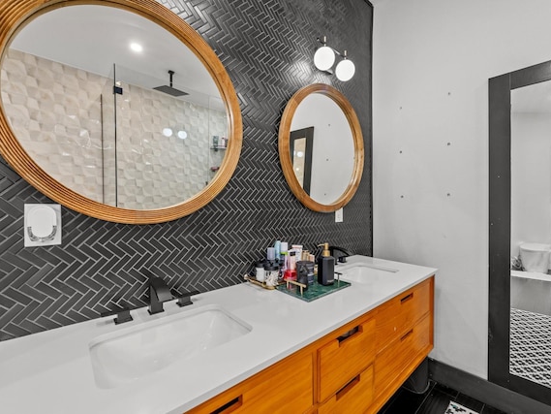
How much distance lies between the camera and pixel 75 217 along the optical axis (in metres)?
1.05

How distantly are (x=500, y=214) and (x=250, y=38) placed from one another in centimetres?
189

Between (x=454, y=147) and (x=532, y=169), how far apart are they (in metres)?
0.47

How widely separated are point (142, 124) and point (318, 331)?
1.08 meters

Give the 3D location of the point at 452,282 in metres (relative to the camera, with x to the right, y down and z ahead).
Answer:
(1.30, 0.55, 1.95)

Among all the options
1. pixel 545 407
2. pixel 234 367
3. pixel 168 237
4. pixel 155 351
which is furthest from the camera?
pixel 545 407

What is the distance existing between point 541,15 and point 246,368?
246 centimetres

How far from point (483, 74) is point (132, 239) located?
2342mm

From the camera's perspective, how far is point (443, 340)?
6.53 feet

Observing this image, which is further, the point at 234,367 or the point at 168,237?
the point at 168,237

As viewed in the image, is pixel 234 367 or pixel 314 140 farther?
pixel 314 140

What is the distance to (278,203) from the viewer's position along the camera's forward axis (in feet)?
5.61

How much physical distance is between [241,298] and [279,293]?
0.19 meters

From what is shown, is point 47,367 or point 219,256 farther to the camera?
point 219,256

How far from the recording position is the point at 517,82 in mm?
1644

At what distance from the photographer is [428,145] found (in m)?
2.07

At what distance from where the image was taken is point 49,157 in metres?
0.98

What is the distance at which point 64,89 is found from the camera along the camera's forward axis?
100cm

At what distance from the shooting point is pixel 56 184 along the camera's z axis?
0.98m

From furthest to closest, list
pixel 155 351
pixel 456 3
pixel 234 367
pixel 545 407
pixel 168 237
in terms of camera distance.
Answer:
1. pixel 456 3
2. pixel 545 407
3. pixel 168 237
4. pixel 155 351
5. pixel 234 367

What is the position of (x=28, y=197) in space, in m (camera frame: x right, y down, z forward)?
(-0.84, -0.03, 0.97)

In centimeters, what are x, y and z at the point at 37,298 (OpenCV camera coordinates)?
(-82, 32, 99)

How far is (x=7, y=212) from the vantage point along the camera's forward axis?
3.08 feet
